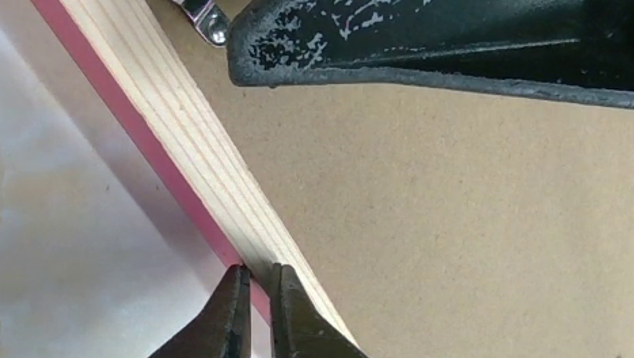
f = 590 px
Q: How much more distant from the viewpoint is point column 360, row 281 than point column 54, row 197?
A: 5.9 cm
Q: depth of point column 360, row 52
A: 10.5 cm
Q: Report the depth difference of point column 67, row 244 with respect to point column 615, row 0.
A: 2.3 cm
